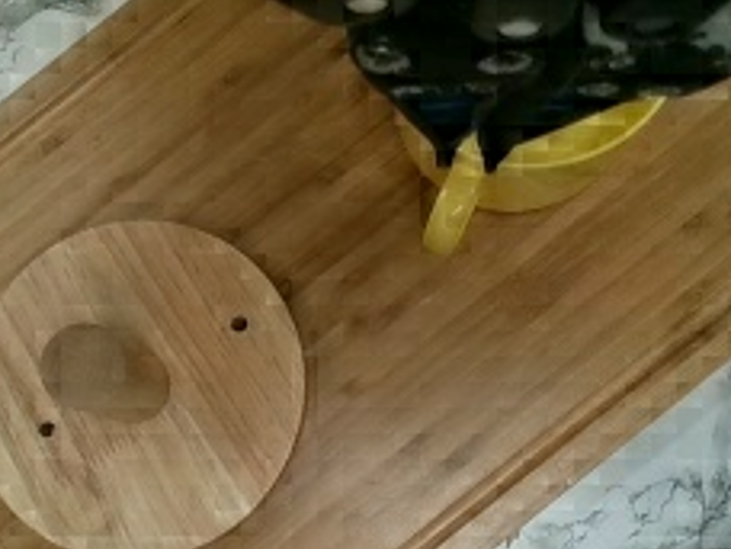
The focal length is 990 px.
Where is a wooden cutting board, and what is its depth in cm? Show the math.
Location: (495, 412)
Opposite edges: (123, 7), (531, 514)
Span in pixels = sqrt((531 - 123)^2 + (514 - 7)^2) = 651 px
Real span ≈ 29.6 cm
Depth = focal length * real span / span in pixels = 990 * 29.6 / 651 = 45.0 cm
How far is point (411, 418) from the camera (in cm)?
42.1
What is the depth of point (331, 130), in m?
0.45
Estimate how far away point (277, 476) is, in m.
0.40
